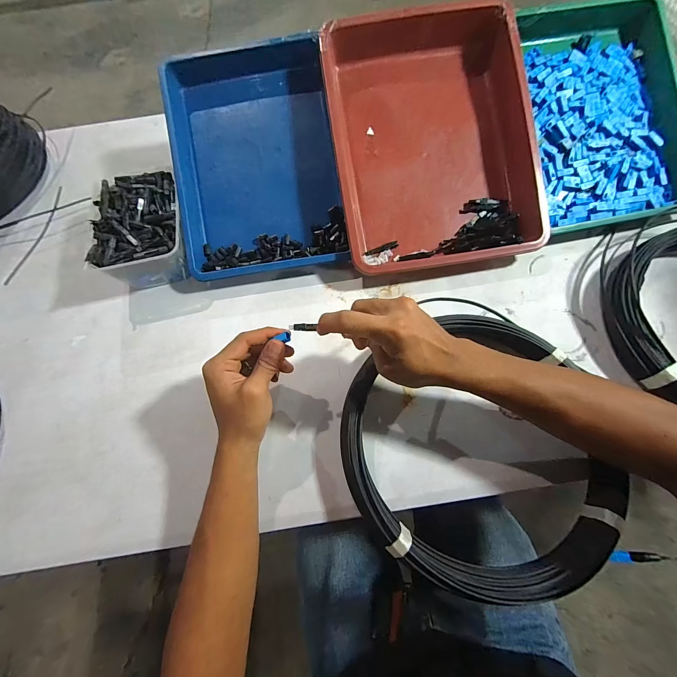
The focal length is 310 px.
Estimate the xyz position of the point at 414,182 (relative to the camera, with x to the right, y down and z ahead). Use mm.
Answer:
(113, -234, 462)

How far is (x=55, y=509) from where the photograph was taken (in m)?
0.346

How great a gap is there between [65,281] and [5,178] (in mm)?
218

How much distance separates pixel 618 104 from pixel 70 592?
1.717 meters

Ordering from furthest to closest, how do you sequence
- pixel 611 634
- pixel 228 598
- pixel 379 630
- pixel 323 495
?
pixel 611 634, pixel 379 630, pixel 323 495, pixel 228 598

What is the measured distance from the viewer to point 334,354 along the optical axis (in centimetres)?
40.2

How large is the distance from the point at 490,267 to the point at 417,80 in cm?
30.5

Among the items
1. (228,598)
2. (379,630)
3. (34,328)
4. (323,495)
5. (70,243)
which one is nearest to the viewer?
(228,598)

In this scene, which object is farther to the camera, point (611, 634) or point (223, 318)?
point (611, 634)

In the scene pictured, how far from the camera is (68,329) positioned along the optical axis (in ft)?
1.437

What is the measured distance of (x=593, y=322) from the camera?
398 millimetres

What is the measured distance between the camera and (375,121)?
0.462 meters

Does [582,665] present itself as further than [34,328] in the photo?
Yes

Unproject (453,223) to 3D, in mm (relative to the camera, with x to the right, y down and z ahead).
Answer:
(172, -172, 458)

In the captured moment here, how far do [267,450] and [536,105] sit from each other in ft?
1.985

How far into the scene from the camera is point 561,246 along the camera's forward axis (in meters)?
0.452

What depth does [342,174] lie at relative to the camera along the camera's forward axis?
0.408 meters

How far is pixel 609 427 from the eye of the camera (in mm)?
256

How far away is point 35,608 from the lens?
91.3cm

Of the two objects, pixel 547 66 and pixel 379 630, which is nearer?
pixel 379 630

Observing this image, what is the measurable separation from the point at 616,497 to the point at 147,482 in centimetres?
48.6

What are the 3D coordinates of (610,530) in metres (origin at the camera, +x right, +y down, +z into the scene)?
(0.245, 0.173, 0.278)

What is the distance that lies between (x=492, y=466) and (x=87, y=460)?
467mm
